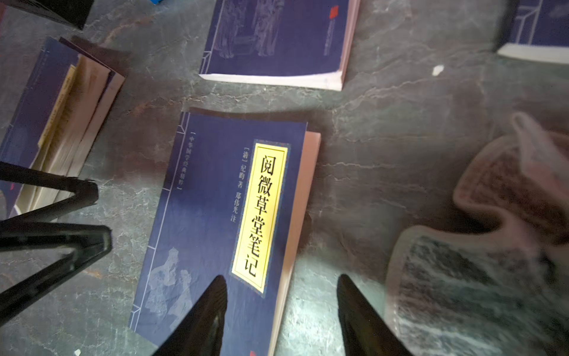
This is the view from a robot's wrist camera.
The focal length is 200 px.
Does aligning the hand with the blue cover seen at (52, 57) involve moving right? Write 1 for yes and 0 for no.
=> 0
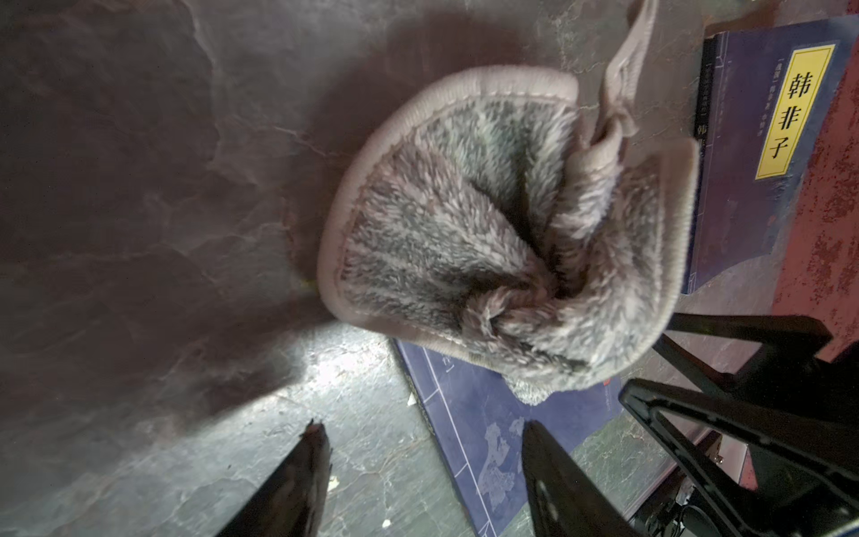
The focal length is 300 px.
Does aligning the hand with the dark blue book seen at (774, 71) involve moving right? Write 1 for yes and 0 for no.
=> 1
